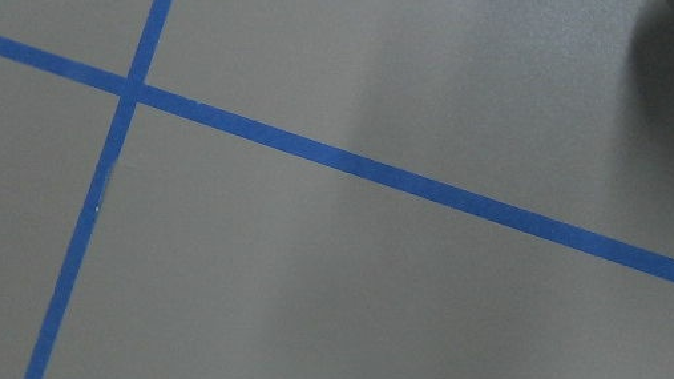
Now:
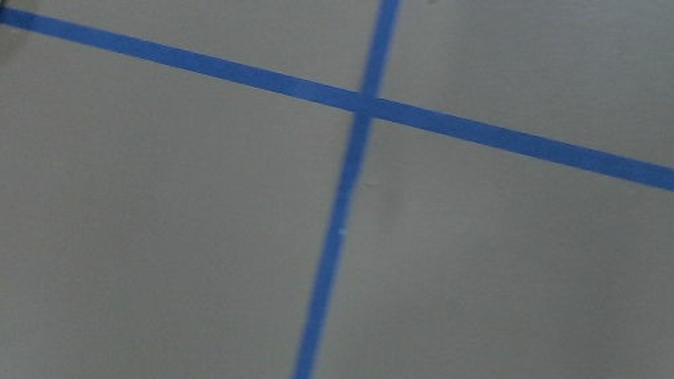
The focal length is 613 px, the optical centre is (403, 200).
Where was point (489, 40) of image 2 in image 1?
[249, 39]
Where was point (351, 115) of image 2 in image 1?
[117, 98]
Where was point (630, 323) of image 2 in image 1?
[350, 314]
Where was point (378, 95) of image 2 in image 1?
[143, 81]
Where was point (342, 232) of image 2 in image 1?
[97, 210]
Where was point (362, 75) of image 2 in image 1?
[131, 61]
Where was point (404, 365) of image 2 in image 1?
[143, 343]
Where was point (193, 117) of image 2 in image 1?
out of view
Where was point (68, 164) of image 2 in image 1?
out of view
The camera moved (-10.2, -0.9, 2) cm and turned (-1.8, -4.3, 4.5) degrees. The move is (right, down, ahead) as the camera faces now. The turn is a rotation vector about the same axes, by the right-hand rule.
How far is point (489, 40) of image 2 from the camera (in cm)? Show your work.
In image 1: (249, 39)
Lens distortion: small
With the camera's turn undone = (249, 39) rotated by (1.8, 4.3, -4.5) degrees = (283, 32)
Shift in x = 283 - 489 = -206 px
Pixels from centre = 283 - 403 = -120 px
Depth = (focal length · move right - pixels from centre · move ahead) / shift = (613 · (-10.2) - (-120) · 2) / (-206) = (-6252.6 - (-240)) / (-206) = -6012.6 / (-206) = 29.2 cm
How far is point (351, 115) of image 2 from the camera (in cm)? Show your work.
In image 1: (117, 98)
Lens distortion: small
With the camera's turn undone = (117, 98) rotated by (1.8, 4.3, -4.5) degrees = (162, 102)
Shift in x = 162 - 351 = -189 px
Pixels from centre = 162 - 403 = -241 px
Depth = (focal length · move right - pixels from centre · move ahead) / shift = (613 · (-10.2) - (-241) · 2) / (-189) = (-6252.6 - (-482)) / (-189) = -5770.6 / (-189) = 30.5 cm
